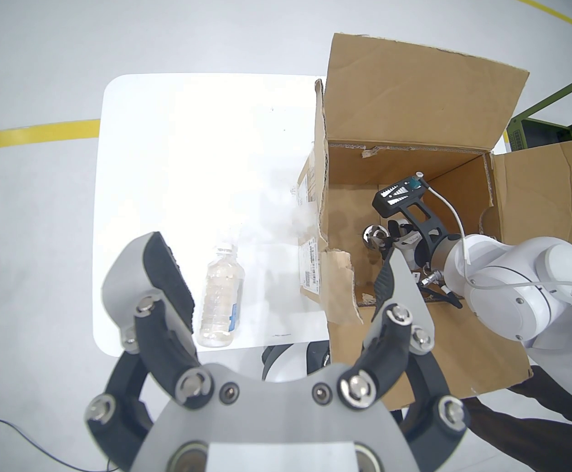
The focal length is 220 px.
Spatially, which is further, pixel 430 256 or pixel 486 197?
pixel 486 197

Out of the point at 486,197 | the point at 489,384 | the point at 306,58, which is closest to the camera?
the point at 489,384

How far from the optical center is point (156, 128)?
41.8cm

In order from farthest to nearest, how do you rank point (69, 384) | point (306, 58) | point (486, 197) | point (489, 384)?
point (306, 58), point (69, 384), point (486, 197), point (489, 384)

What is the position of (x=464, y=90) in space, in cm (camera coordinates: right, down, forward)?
(22.5, -18.3, 26.5)

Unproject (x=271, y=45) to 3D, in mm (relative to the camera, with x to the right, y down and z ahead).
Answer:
(-76, -1035, 1155)

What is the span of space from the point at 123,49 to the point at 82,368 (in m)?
1.54

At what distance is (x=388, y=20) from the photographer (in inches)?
52.36

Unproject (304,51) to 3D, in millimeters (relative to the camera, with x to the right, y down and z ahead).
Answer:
(104, -1017, 1180)

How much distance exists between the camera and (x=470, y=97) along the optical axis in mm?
272

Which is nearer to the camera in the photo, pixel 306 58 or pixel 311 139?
pixel 311 139

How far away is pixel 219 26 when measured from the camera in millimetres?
1124

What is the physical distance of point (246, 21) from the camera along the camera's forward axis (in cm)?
115.7

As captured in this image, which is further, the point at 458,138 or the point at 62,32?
the point at 62,32

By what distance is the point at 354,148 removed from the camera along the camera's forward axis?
0.33m

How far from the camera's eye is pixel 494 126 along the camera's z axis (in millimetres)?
299

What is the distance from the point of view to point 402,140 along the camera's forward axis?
1.004 ft

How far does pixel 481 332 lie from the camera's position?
281mm

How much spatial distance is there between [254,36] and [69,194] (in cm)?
123.0

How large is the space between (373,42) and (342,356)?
35.3 centimetres

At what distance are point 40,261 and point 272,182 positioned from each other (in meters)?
1.14

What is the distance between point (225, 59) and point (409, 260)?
1.32 metres

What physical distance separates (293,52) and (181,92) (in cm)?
106.3
